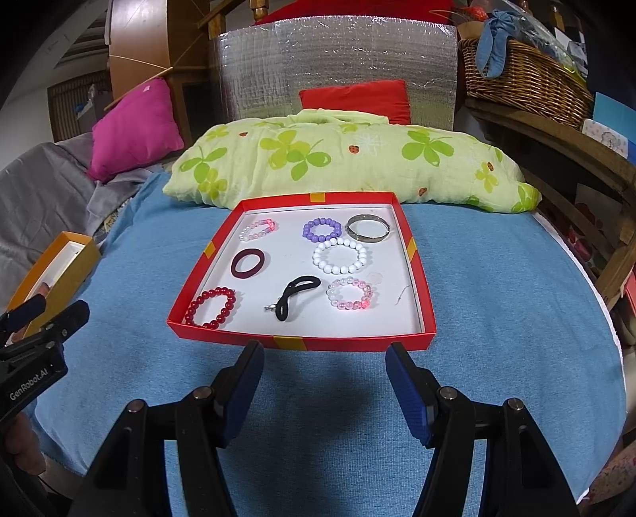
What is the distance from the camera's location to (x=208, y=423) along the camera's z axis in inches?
2.50

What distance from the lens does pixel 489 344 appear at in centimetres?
20.2

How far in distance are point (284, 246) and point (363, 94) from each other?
30.12 inches

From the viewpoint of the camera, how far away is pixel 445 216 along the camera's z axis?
0.378 m

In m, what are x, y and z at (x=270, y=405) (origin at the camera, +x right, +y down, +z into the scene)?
(-0.044, 0.105, 0.183)

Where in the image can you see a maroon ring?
(249, 263)

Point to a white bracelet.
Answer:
[339, 255]

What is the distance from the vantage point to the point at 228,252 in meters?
0.334

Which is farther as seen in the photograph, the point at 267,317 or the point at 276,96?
the point at 276,96

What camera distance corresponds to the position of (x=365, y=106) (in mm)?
716

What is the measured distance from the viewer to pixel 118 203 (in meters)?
0.492

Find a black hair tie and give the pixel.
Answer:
(290,291)

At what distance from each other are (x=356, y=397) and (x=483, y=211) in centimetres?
42.7

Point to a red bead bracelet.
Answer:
(211, 308)

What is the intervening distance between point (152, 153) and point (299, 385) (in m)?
0.835

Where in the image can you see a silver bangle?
[368, 228]

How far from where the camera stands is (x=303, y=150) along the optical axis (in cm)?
41.3

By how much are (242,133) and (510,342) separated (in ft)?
1.981

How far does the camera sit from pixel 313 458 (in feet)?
0.494

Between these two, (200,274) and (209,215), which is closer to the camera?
(200,274)

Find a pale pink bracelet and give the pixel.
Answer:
[258, 230]

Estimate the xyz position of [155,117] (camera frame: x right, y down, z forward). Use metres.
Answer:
(-0.558, -0.542, 0.535)

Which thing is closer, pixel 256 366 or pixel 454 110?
pixel 256 366
